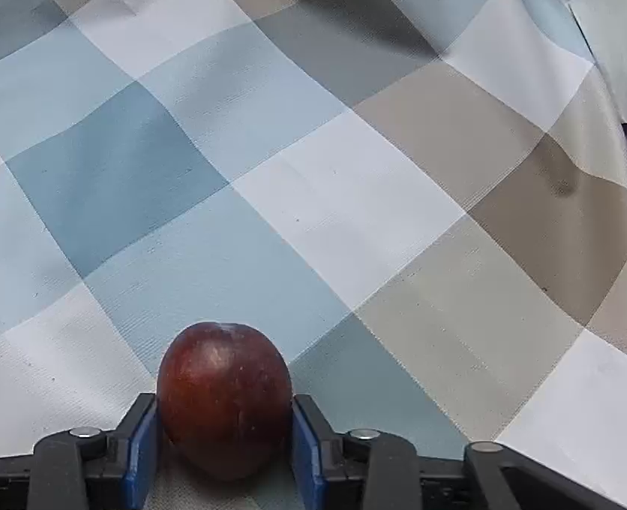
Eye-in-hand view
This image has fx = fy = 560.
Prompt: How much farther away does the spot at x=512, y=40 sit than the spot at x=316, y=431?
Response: 138 mm

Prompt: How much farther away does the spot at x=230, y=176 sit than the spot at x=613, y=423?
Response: 35 mm

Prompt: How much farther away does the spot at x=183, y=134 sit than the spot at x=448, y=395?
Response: 33 mm

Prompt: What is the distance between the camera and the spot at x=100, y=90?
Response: 213 mm

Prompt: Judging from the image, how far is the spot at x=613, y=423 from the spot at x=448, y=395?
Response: 63 mm

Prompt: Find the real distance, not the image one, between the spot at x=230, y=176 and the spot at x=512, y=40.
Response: 157 mm

